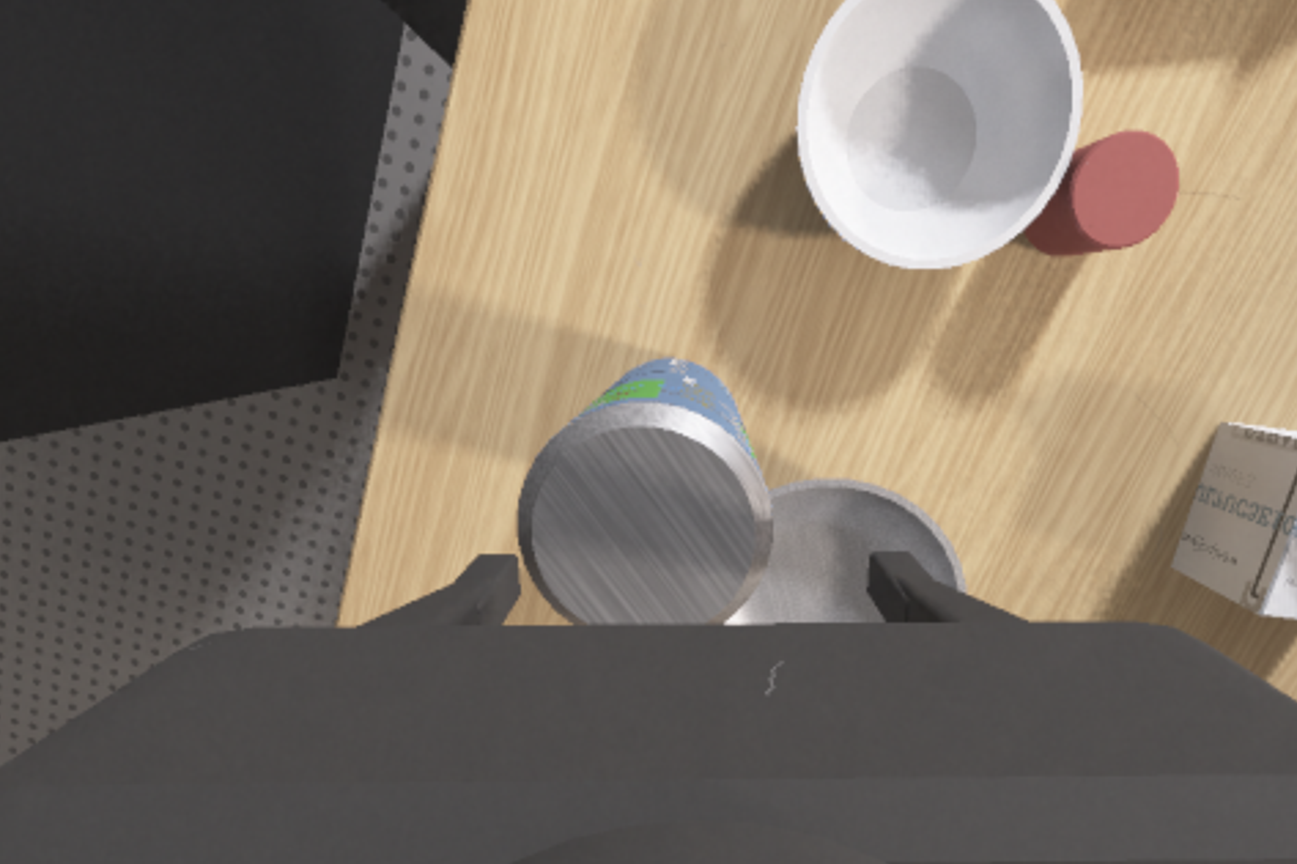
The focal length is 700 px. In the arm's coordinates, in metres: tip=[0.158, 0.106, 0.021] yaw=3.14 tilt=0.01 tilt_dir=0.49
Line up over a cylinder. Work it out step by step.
Cylinder: at (1109, 196)
Where the gripper would land: (694, 573)
Offset right in the picture: about 0.126 m
Offset up in the picture: about 0.085 m
Picture right, in the arm's axes = (cos(yaw), sin(yaw)) = (cos(3.14), sin(3.14)) = (-1.000, 0.002)
Picture up, in the arm's axes = (-sin(yaw), cos(yaw)) = (-0.002, -1.000)
Move = offset right * picture right + offset up * picture up = 0.126 * (-1.000, 0.002) + 0.085 * (-0.002, -1.000) = (-0.126, -0.085) m
Target = tip + move = (0.158, 0.106) + (-0.126, -0.085) = (0.032, 0.021) m
Length of the move = sqrt((-0.126)^2 + (-0.085)^2) = 0.152 m
Already lined up (within 0.02 m)? 0.152 >= 0.02, so no
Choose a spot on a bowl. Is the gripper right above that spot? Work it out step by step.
Bowl: at (939, 122)
Where the gripper would land: (694, 573)
Offset right in the picture: about 0.082 m
Offset up in the picture: about 0.112 m
Picture right, in the arm's axes = (cos(yaw), sin(yaw)) = (cos(3.14), sin(3.14)) = (-1.000, 0.002)
Picture up, in the arm's axes = (-sin(yaw), cos(yaw)) = (-0.002, -1.000)
Move = offset right * picture right + offset up * picture up = 0.082 * (-1.000, 0.002) + 0.112 * (-0.002, -1.000) = (-0.082, -0.112) m
Target = tip + move = (0.158, 0.106) + (-0.082, -0.112) = (0.076, -0.006) m
Length of the move = sqrt((-0.082)^2 + (-0.112)^2) = 0.139 m
Lined up (within 0.02 m)? 0.139 >= 0.02, so no
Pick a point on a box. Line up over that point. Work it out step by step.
Box: at (1281, 522)
Where the gripper would land: (694, 573)
Offset right in the picture: about 0.196 m
Offset up in the picture: about -0.018 m (measured parallel to the ground, though from here the point appears above the landing spot)
Picture right, in the arm's axes = (cos(yaw), sin(yaw)) = (cos(3.14), sin(3.14)) = (-1.000, 0.002)
Picture up, in the arm's axes = (-sin(yaw), cos(yaw)) = (-0.002, -1.000)
Move = offset right * picture right + offset up * picture up = 0.196 * (-1.000, 0.002) + (-0.018) * (-0.002, -1.000) = (-0.196, 0.018) m
Target = tip + move = (0.158, 0.106) + (-0.196, 0.018) = (-0.038, 0.124) m
Length of the move = sqrt((-0.196)^2 + 0.018^2) = 0.197 m
Already lined up (within 0.02 m)? 0.197 >= 0.02, so no
